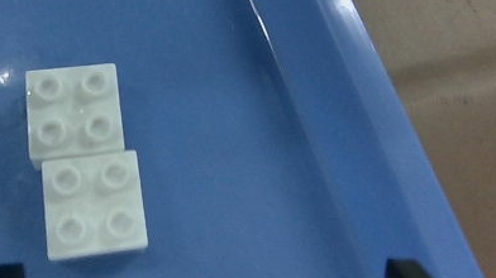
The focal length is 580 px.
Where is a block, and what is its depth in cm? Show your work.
Location: (93, 192)
Endpoints: (86, 157), (98, 255)
Size in the image = sqrt((98 - 86)^2 + (255 - 157)^2) = 99 px
Real size ≈ 3.1 cm
Depth = focal length * real size / size in the image = 580 * 3.1 / 99 = 18.2 cm
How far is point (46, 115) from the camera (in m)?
0.20
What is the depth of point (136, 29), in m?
0.23
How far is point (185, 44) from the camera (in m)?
0.23
